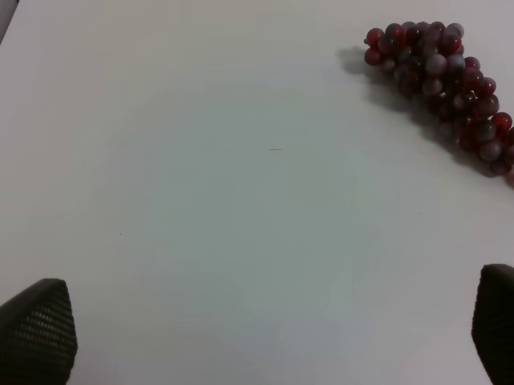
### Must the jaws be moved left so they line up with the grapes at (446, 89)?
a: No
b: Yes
a

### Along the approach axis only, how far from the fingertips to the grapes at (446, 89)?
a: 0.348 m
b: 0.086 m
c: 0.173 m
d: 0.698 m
a

